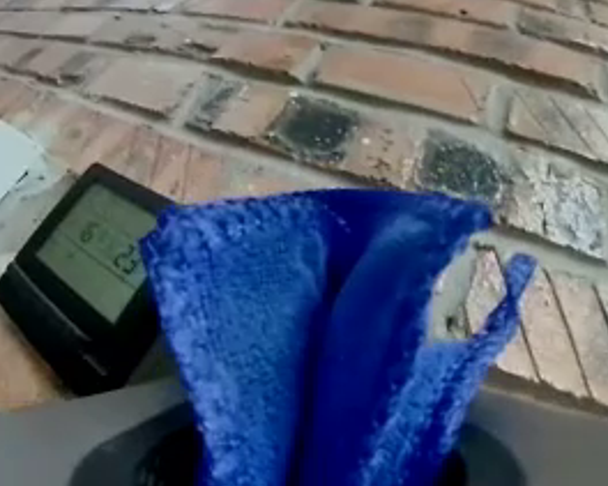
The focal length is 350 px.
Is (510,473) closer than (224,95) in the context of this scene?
Yes

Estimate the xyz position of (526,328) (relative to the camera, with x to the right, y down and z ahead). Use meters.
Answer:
(0.085, 0.035, 0.120)

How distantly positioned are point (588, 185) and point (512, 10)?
7.22 inches

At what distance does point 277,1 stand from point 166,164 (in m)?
0.195

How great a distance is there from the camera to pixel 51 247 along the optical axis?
0.152 m

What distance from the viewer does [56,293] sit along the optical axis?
141 mm

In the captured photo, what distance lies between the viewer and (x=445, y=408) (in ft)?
0.228

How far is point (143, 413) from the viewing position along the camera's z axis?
0.245 ft

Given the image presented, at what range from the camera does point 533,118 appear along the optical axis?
0.541 feet

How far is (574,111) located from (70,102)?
1.171ft

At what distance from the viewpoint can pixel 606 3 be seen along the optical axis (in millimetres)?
217

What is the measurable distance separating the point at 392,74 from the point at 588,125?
4.85 inches

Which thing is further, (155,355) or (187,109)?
(187,109)

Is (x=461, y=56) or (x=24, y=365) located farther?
(x=461, y=56)

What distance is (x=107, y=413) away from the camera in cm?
7.3

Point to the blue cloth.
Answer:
(312, 348)

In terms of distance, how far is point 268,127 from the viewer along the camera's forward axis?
7.39 inches

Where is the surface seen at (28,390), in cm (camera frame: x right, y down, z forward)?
(-12.4, 7.0, 13.3)
